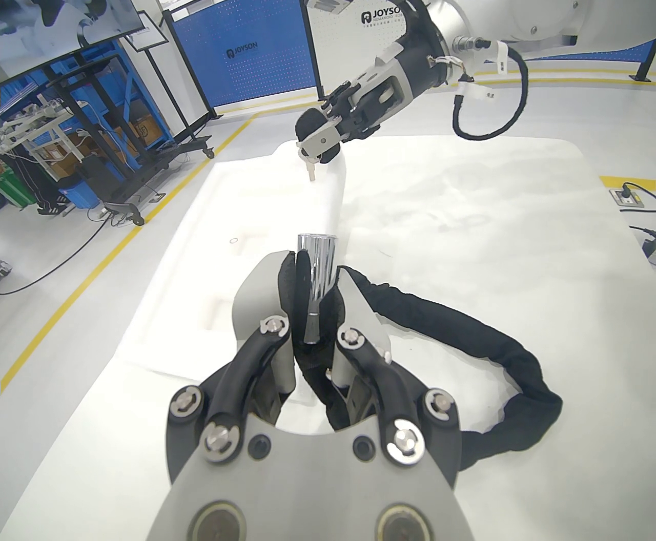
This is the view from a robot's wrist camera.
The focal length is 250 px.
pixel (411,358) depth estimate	0.2 metres.
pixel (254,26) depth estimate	2.3 metres.
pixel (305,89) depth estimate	2.7 metres.
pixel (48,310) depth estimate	1.4 metres.
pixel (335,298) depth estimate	0.1 metres.
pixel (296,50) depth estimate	2.4 metres.
